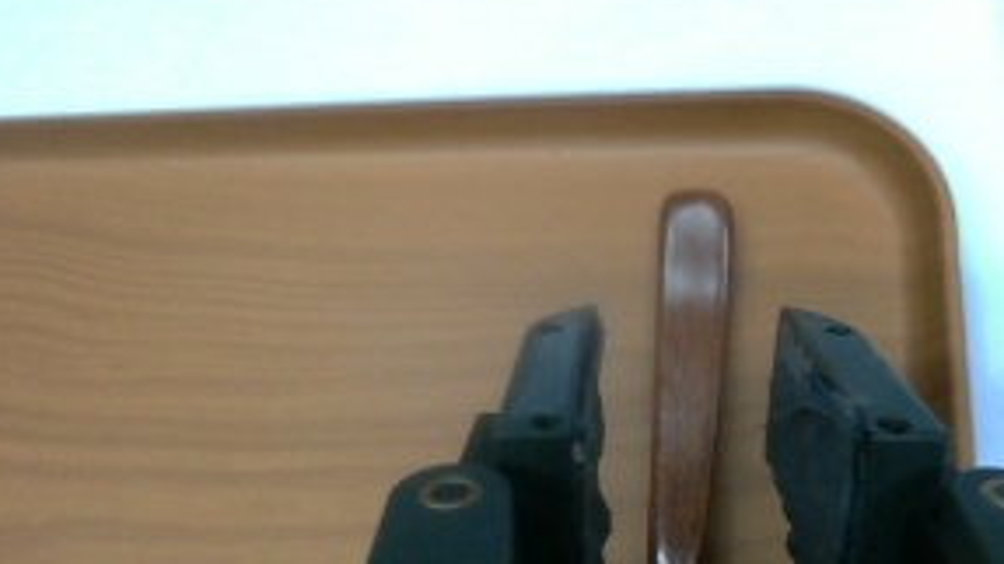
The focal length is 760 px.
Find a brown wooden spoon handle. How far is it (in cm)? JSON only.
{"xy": [697, 211], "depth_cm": 16.7}
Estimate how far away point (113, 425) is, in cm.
17.8
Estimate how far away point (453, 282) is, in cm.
17.8
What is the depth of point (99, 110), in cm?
23.3
